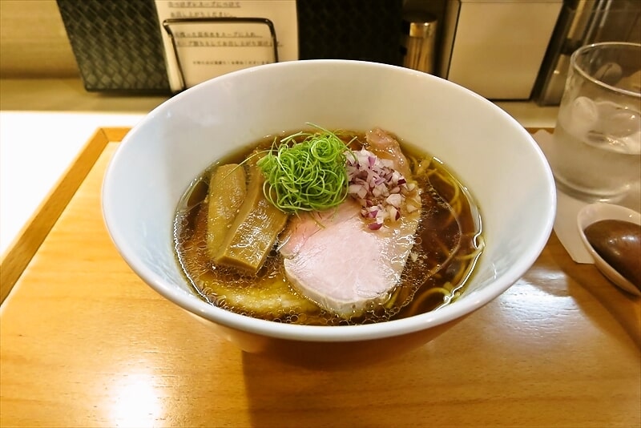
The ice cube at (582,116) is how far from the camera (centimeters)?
Approximately 41.6cm
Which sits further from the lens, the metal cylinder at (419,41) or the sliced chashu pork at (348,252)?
The metal cylinder
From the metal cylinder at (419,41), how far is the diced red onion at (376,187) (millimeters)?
Approximately 171mm
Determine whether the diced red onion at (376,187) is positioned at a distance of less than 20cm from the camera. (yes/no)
No
